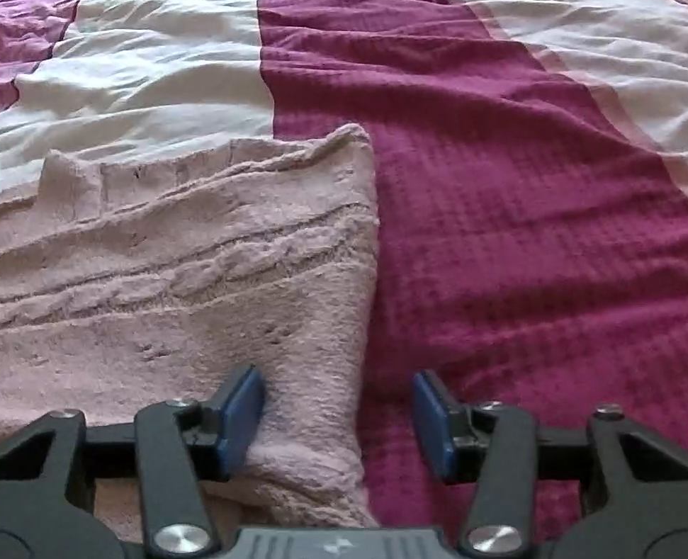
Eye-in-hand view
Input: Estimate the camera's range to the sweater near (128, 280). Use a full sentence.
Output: The sweater near (128, 280) appears at a camera distance of 201 mm.
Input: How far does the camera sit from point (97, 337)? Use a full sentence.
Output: From the viewpoint of this photo, point (97, 337) is 184 mm away.
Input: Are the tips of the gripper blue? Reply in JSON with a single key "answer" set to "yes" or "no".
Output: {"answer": "yes"}
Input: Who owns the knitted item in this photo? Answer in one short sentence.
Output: The photo can't tell me who owns it.
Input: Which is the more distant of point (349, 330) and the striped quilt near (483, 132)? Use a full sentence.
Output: Measured from the camera, the farther of point (349, 330) and the striped quilt near (483, 132) is the striped quilt near (483, 132).
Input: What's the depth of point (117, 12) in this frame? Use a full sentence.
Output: The estimated depth of point (117, 12) from the camera is 582 mm.
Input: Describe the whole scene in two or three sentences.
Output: A dusty-pink knitted garment with a cable pattern lies folded on bedding with broad magenta and whitish areas. The dark jaws of a gripper with blue tips reach in from the bottom of the photo, with one jaw over the garment and the other over the magenta cloth.
